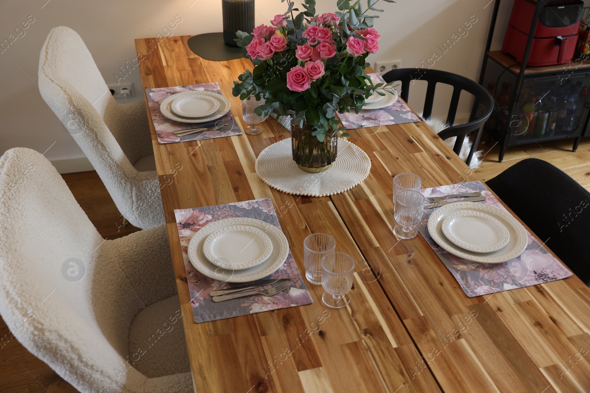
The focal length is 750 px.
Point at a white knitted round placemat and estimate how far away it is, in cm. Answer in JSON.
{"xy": [312, 182], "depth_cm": 232.2}
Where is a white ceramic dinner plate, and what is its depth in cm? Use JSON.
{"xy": [243, 273], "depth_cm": 196.5}
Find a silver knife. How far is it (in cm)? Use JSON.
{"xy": [246, 287], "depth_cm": 193.8}
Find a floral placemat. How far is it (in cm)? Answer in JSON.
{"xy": [493, 273], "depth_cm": 198.2}
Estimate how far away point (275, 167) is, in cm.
239.7
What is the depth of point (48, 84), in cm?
230.9
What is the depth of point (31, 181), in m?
1.840
